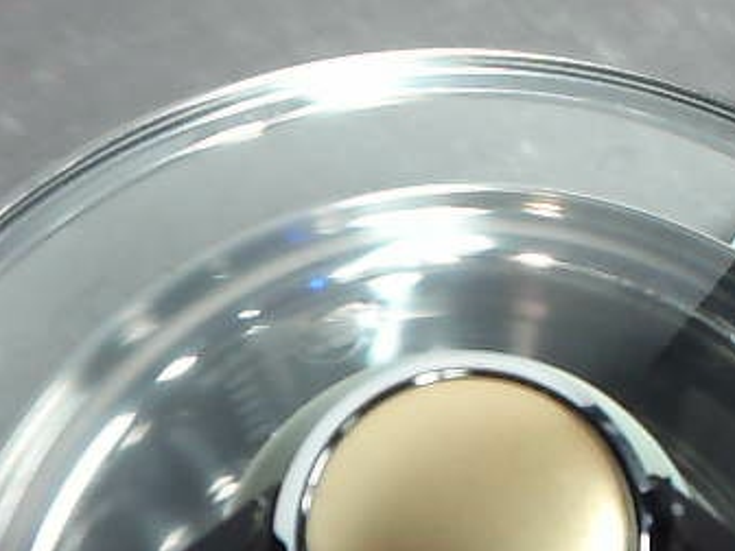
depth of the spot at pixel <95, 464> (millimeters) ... 180
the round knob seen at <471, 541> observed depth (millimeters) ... 105
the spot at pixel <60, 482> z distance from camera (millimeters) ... 178
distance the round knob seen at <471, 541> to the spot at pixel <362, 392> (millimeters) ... 22
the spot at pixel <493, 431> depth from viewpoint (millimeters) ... 110
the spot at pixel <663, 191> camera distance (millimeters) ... 415
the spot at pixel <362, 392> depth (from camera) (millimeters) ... 116
